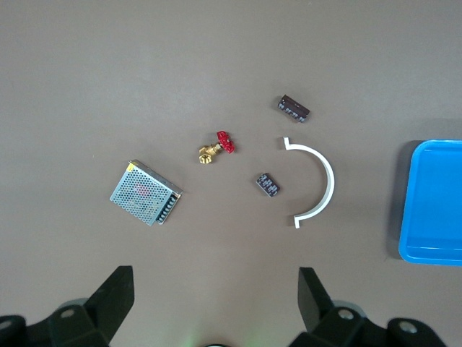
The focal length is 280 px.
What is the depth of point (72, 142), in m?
0.63
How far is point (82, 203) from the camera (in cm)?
66.0
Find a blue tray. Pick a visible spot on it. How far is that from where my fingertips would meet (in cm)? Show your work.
Where the fingertips would meet: pixel (215, 282), depth ≈ 16.4 cm
Blue tray: pixel (430, 240), depth ≈ 61.4 cm
Forward = object depth - fingertip depth = 61.4 - 16.4 = 45.0 cm
Right of the fingertips ≈ 44.7 cm
Down from the fingertips ≈ 7.9 cm
Distance = √(forward² + right² + down²) = √(45.0² + 44.7² + 7.9²) = 63.9 cm
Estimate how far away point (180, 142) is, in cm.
61.6
